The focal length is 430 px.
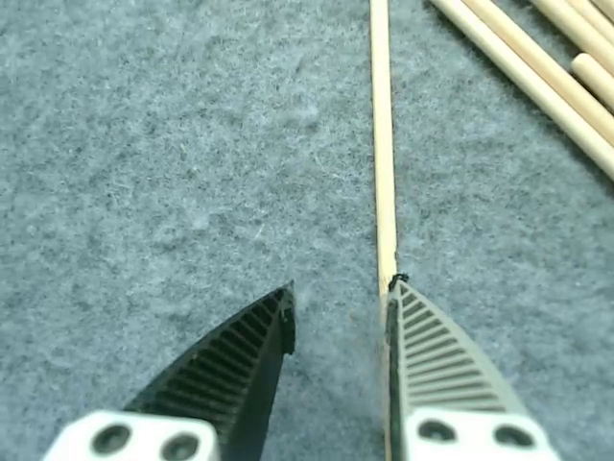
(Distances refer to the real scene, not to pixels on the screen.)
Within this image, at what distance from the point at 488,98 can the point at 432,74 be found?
19mm

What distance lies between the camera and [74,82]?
156 millimetres

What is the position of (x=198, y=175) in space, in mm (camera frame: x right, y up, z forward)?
(-37, 19, 146)

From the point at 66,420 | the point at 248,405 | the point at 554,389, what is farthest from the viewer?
the point at 66,420

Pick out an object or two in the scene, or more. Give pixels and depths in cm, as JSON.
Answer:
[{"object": "single chopstick", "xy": [383, 145], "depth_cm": 13.6}, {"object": "grey carpet", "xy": [145, 145], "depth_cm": 15.0}]

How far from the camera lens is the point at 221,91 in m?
0.147

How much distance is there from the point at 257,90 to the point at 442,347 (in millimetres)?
99

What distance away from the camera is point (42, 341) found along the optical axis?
0.490ft

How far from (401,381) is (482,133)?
0.083m

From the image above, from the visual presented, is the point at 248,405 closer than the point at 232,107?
Yes

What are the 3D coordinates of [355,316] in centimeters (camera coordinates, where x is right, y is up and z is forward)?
(1.5, -2.7, 13.4)

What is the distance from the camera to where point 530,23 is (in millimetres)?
133

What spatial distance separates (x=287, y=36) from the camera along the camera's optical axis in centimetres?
14.5

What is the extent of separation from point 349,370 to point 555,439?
6.1 cm

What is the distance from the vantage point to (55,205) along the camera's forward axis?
15.3 centimetres

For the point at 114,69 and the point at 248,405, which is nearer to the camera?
the point at 248,405

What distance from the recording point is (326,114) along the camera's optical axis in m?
0.141

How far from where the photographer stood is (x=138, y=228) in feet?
0.485
